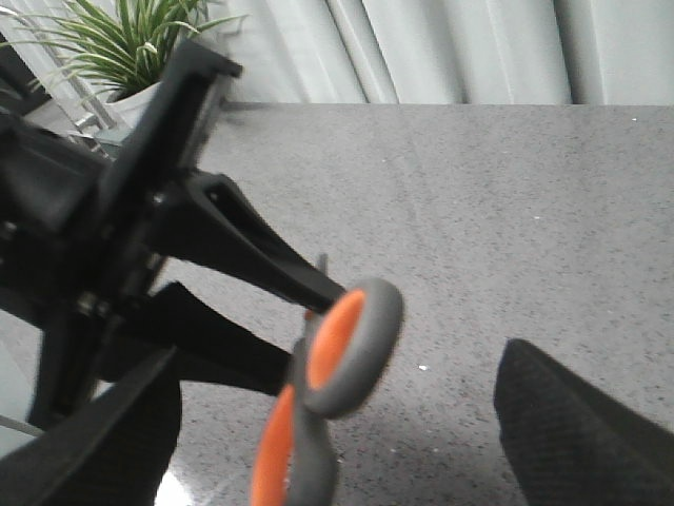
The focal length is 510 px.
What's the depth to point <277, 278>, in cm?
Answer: Point <277, 278> sits about 19.0 centimetres away.
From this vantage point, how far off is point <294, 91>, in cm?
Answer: The depth is 101.0 centimetres.
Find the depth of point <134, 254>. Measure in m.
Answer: The camera is 0.189 metres from point <134, 254>.
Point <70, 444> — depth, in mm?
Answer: It's about 77 millimetres away.
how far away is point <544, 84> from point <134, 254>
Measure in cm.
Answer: ~58.5 centimetres
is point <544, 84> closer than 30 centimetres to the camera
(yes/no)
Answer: No
